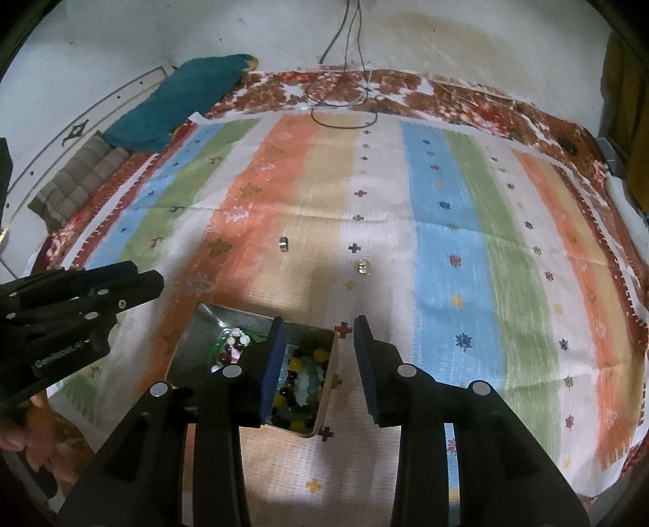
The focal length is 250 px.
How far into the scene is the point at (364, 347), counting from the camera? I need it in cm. Roughly 9.7 cm
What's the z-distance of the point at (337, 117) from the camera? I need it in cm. Roughly 57.7 cm
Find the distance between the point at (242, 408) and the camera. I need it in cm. Roughly 6.4 cm
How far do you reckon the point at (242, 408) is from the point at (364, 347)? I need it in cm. Roughly 5.4 cm
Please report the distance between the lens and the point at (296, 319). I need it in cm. Roughly 27.9 cm
